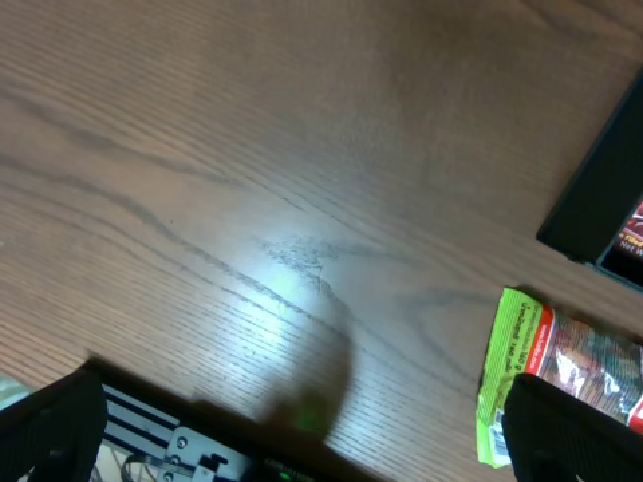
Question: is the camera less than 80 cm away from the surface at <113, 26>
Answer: yep

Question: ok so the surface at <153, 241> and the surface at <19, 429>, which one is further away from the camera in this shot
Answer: surface at <153, 241>

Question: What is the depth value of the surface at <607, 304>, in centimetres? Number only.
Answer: 32.6

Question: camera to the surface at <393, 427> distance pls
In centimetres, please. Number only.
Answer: 36.5

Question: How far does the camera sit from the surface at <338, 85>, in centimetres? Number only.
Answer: 31.8

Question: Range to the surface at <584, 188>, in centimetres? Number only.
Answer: 31.3

